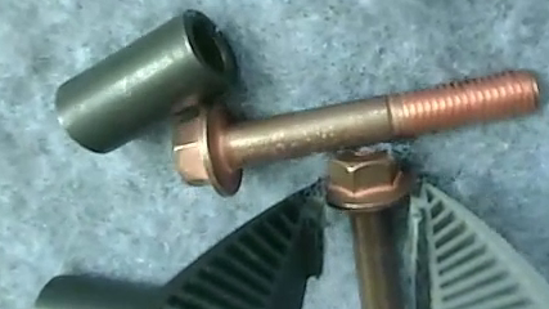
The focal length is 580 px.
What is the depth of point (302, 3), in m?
0.110
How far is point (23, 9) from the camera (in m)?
0.115
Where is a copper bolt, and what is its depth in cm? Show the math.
Position in the image: (214, 148)
Edge pixels: (175, 155), (506, 118)
Apparent size = sqrt((506 - 175)^2 + (155 - 118)^2) = 333 px
Real size ≈ 6.3 cm
Distance = focal length * real size / apparent size = 580 * 6.3 / 333 = 11.0 cm
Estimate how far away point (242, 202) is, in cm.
12.6
